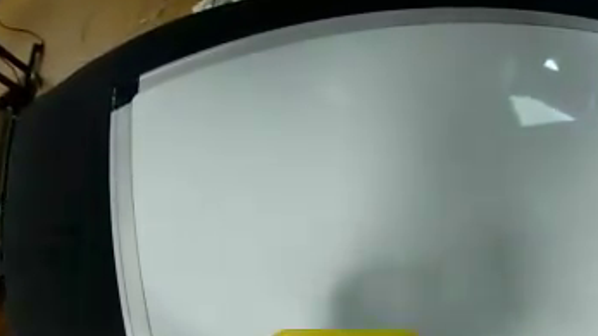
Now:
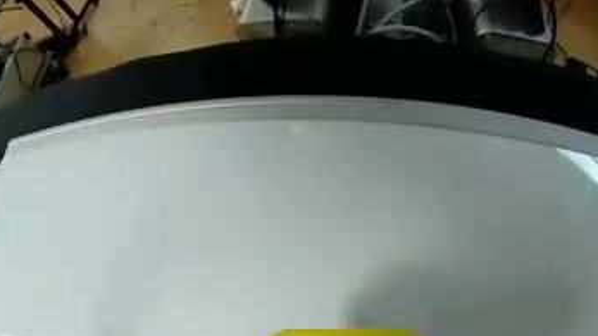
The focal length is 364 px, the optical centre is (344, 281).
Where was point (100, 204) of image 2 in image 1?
[377, 89]
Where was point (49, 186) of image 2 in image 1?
[268, 90]
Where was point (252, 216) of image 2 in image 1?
[538, 86]
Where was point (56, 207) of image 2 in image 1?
[297, 105]
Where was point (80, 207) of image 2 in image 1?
[344, 97]
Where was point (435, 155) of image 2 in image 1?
out of view
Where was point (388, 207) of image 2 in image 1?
out of view
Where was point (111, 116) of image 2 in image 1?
[331, 19]
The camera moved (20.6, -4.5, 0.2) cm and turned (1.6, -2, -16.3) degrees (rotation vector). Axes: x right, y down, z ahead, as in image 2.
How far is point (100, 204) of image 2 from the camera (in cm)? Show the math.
In image 1: (377, 89)
Lens distortion: too large to triangulate
Depth by eye ~ 18.6 cm
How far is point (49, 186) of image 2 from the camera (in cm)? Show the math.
In image 1: (268, 90)
Lens distortion: too large to triangulate
Depth by eye ~ 19.0 cm
